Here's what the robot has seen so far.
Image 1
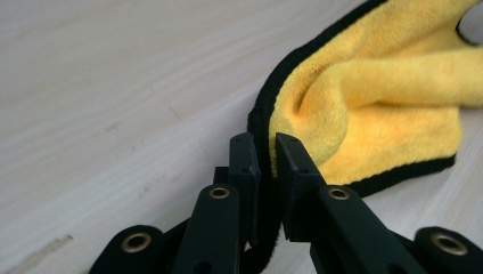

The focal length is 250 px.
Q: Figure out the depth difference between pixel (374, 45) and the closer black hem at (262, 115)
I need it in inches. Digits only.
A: 3.3
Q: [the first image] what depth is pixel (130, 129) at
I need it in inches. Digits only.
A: 7.3
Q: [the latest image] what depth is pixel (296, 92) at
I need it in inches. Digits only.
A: 6.6
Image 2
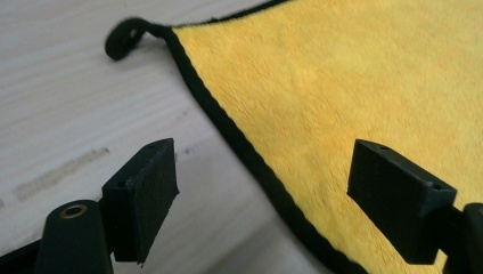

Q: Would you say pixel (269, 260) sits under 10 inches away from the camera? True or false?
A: true
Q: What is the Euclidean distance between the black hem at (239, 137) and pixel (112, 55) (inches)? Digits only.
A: 4.0
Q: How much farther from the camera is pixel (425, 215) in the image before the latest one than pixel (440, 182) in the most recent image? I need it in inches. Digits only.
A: 4.2
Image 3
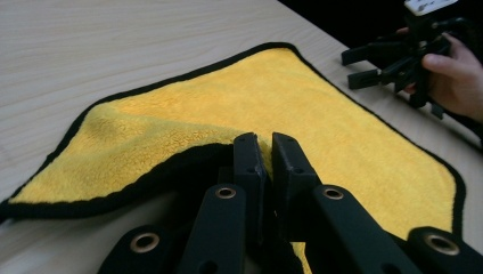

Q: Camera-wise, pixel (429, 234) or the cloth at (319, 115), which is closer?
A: pixel (429, 234)
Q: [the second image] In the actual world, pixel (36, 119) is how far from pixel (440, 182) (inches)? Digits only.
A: 7.3
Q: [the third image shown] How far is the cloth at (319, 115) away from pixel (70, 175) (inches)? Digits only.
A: 9.7
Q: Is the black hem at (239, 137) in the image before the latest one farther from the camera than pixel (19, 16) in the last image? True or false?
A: false
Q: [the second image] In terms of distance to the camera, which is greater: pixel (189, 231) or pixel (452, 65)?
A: pixel (452, 65)
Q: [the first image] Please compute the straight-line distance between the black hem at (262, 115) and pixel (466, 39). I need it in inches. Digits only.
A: 10.2
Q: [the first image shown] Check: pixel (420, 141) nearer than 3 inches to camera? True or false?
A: false
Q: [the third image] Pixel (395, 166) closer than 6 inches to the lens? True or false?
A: false
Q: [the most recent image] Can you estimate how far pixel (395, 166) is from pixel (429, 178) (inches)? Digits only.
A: 1.8
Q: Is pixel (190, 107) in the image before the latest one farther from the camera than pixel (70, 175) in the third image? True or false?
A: true
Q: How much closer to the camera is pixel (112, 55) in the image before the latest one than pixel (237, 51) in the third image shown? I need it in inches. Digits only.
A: 6.6
